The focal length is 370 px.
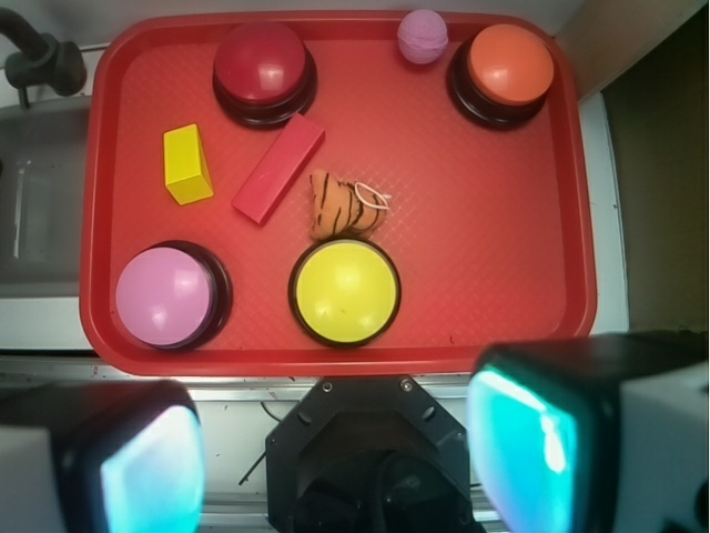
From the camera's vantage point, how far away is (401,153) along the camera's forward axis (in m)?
0.293

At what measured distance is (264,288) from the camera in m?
0.283

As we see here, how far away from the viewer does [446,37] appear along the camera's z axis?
0.276 metres

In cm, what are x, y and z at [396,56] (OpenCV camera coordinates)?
(5.0, -18.1, 30.0)

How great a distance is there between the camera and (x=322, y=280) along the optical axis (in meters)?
0.249

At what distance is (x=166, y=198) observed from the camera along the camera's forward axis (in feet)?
0.961

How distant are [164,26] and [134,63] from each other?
43 millimetres

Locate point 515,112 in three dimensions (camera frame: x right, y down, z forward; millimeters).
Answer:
(140, -125, 280)

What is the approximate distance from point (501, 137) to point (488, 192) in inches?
1.97

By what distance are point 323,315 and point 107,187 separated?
8.21 inches

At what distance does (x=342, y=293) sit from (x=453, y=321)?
0.095 metres

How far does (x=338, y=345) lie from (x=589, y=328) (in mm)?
193

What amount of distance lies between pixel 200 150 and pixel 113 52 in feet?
0.405

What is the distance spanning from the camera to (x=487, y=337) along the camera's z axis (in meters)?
0.279

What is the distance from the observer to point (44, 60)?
277mm

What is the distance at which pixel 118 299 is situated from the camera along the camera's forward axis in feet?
0.819

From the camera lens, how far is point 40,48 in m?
0.272

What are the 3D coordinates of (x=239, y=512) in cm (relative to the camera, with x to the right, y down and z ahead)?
(-7.5, 18.4, 26.9)
